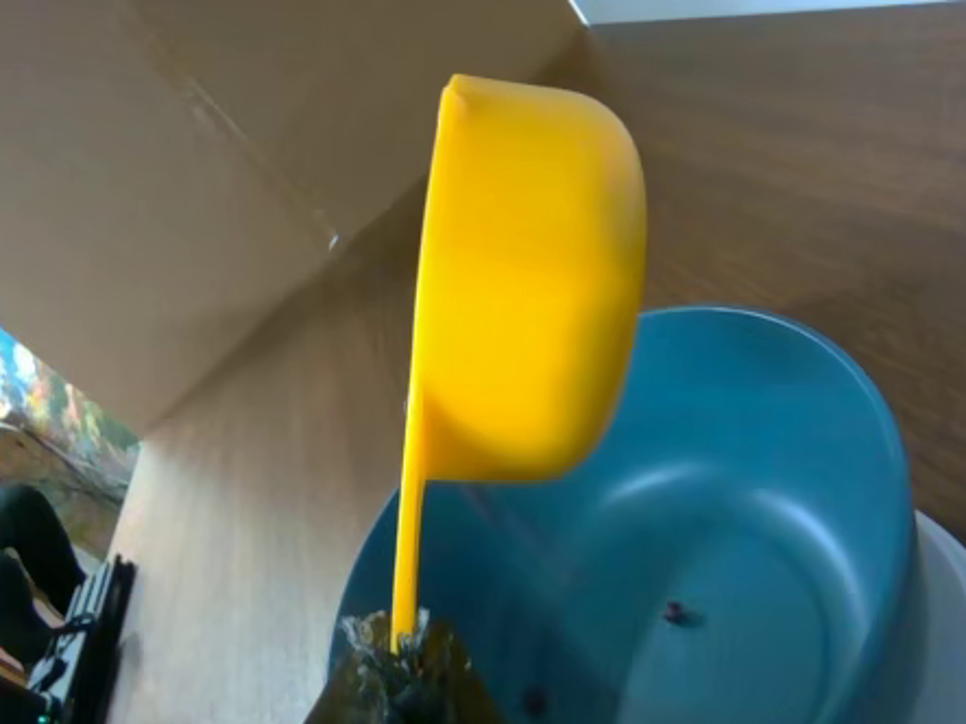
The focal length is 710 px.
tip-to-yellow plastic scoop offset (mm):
right 16, up 46, forward 25
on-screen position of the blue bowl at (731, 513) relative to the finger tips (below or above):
above
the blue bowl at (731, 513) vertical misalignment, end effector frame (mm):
down 61
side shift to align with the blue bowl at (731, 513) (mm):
right 102
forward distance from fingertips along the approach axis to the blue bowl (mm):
123
